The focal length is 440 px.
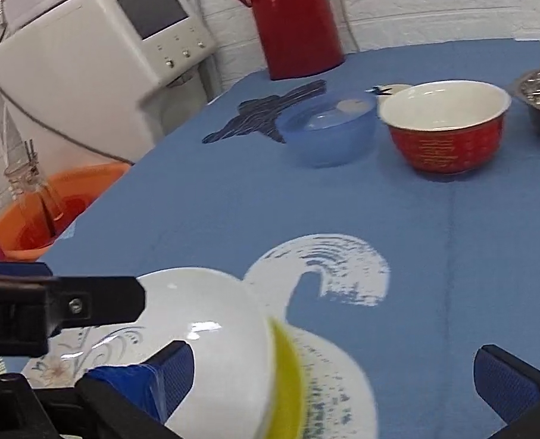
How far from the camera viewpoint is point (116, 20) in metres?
0.657

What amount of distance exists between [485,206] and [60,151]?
861mm

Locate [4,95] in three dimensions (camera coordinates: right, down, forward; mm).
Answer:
(-609, -278, 846)

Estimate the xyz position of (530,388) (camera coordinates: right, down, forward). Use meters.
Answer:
(0.060, 0.040, 0.086)

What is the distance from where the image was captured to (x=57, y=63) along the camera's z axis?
74.0 cm

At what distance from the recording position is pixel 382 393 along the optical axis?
0.198m

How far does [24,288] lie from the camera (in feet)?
0.378

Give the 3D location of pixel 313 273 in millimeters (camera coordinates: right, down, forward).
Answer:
(28, 35, 291)

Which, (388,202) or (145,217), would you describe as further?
(145,217)

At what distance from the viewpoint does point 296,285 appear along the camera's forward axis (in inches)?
11.23

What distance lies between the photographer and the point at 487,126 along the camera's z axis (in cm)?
28.6

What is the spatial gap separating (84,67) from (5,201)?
44.6cm

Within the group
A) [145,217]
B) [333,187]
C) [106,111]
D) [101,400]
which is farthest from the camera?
[106,111]

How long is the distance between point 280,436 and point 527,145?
1.044 ft

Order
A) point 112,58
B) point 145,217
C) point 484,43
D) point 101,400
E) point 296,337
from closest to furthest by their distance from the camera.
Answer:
point 101,400 < point 296,337 < point 145,217 < point 484,43 < point 112,58

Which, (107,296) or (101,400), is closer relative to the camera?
(101,400)

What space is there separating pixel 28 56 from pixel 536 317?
3.025 feet

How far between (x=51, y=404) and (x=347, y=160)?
35.5cm

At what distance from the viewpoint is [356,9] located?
733mm

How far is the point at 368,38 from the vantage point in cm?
75.7

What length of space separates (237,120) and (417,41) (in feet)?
1.234

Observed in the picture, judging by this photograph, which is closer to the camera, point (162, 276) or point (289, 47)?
point (162, 276)

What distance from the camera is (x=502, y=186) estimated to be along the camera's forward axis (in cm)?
30.2
